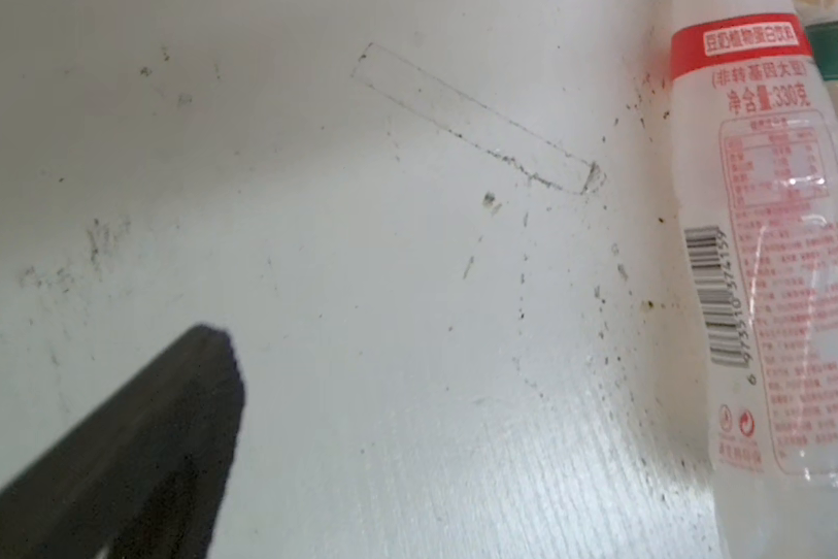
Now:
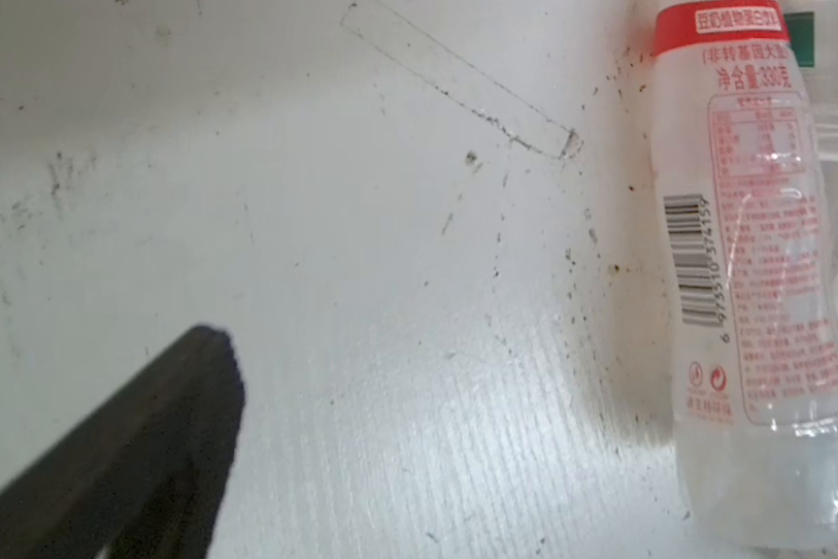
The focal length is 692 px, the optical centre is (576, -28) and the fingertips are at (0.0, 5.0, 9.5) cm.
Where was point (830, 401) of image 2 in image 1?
out of view
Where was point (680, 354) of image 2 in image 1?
[712, 397]
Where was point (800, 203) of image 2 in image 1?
[825, 230]
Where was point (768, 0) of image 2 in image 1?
[783, 14]
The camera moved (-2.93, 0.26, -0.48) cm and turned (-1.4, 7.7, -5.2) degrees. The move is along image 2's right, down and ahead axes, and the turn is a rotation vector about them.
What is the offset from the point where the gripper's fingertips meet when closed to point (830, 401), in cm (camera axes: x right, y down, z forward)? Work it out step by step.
Same point in image 1: out of view, so can't triangulate
Depth ≈ 19.2 cm
Right of the camera ≈ 7.1 cm
Down from the camera ≈ 11.2 cm
From the fingertips = (right, down, depth) − fingertips = (7.1, 11.2, 19.2) − (0.0, 5.0, 9.5) = (7.1, 6.2, 9.7) cm
If I closed now, would that point be between the fingertips? no
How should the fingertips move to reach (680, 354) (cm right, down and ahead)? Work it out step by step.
Same point in image 1: (712, 397)
Lens distortion: small
With the camera's turn undone = (712, 397) rotated by (1.4, -7.7, 5.2) degrees = (579, 375)
Parallax in x = 579 − 680 = -101 px
Pixels from centre = 579 − 576 = 3 px
Depth = (focal length × move right − pixels from centre × move ahead) / parallax = (692 × (-2.93) − 3 × (-0.48)) / (-101) = (-2027.56 − (-1.44)) / (-101) = -2026.12 / (-101) = 20.1 cm
Right of the camera ≈ 3.0 cm
Down from the camera ≈ 10.4 cm
From the fingertips = (right, down, depth) − fingertips = (3.0, 10.4, 20.1) − (0.0, 5.0, 9.5) = (3.0, 5.4, 10.6) cm
If I closed now, would that point be between the fingertips? no
